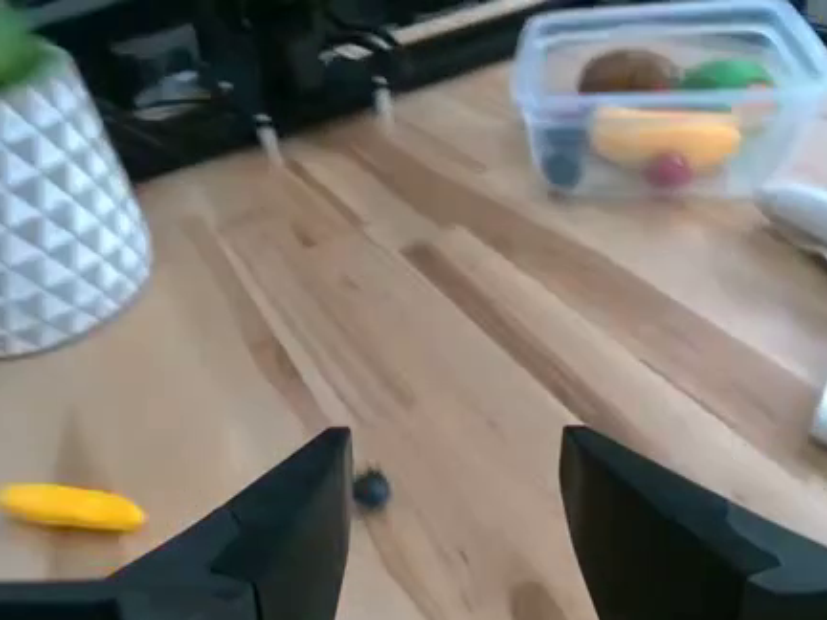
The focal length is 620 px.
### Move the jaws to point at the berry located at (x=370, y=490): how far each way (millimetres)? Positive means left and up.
24, -76

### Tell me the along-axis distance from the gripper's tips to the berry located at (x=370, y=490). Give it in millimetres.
101

